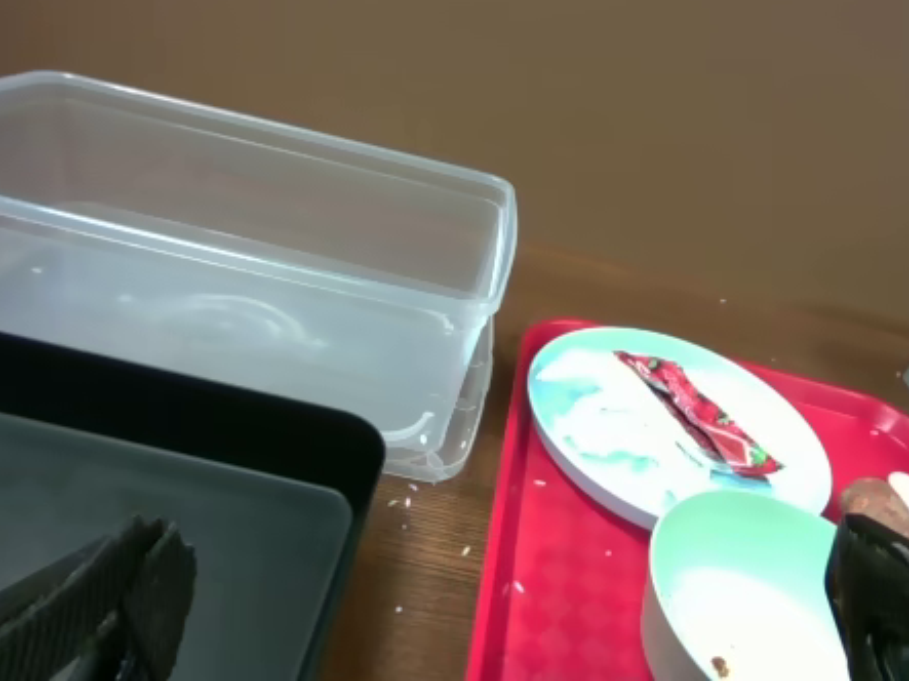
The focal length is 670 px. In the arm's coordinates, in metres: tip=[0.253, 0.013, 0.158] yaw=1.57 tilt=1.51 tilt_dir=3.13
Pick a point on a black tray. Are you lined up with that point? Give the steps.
Black tray: at (97, 497)
Going straight down, the gripper lands: below the picture
Error right in the picture ≈ -0.140 m
Error up in the picture ≈ 0.141 m
Picture right, in the arm's axes = (cos(yaw), sin(yaw)) = (cos(1.57), sin(1.57)) = (0.001, 1.000)
Picture up, in the arm's axes = (-sin(yaw), cos(yaw)) = (-1.000, 0.001)
Move = error right · picture right + error up · picture up = -0.140 · (0.001, 1.000) + 0.141 · (-1.000, 0.001) = (-0.141, -0.140) m
New position = tip + move = (0.253, 0.013) + (-0.141, -0.140) = (0.112, -0.127) m
Length of the move = √((-0.141)² + (-0.140)²) = 0.199 m
Lined up (within 0.02 m)? 0.199 ≥ 0.02, so no
